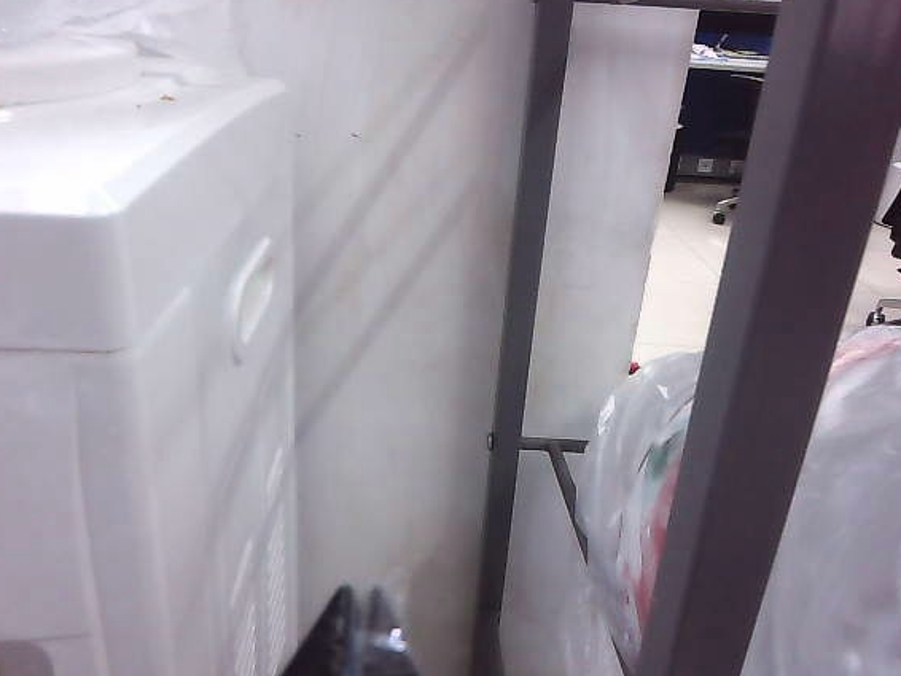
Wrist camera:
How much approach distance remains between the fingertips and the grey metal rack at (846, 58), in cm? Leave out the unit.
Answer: 7.3
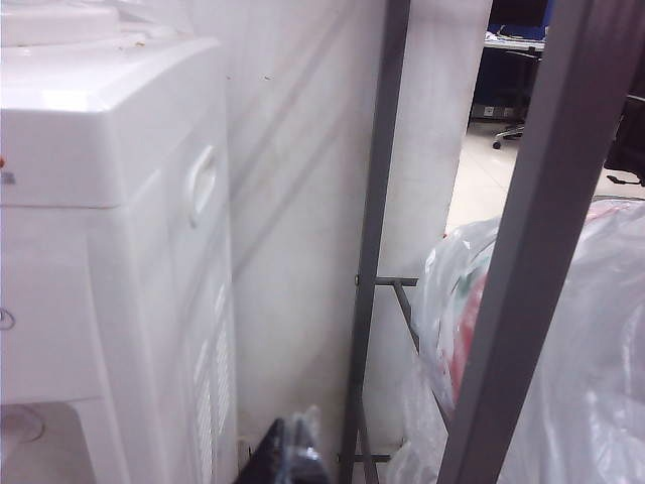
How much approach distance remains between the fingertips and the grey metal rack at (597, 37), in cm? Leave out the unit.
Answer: 7.4
